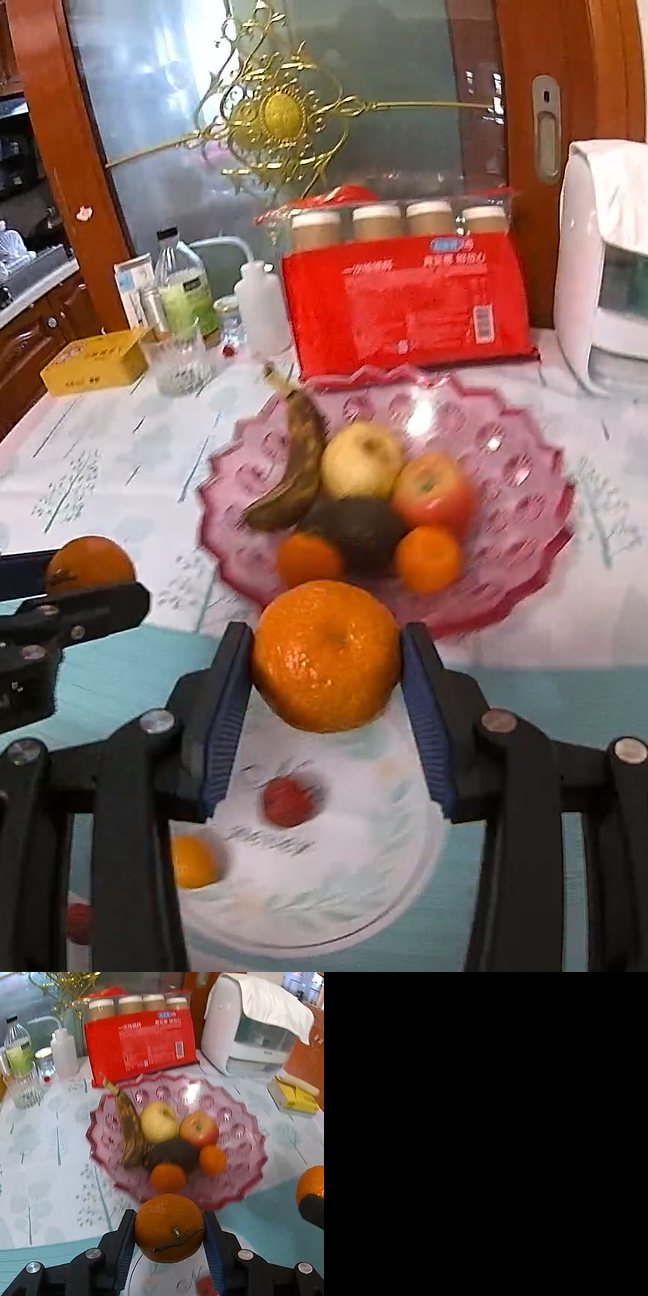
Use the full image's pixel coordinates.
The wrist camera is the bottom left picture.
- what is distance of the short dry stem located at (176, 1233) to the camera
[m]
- It's about 0.089 m away.
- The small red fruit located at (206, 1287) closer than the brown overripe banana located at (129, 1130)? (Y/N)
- Y
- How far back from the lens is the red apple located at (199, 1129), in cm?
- 32.7 cm, roughly.
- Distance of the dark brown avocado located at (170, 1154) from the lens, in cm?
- Close to 28.6 cm.
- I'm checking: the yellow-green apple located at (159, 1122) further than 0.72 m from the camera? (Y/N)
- N
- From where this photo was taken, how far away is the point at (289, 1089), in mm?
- It's roughly 470 mm from the lens.
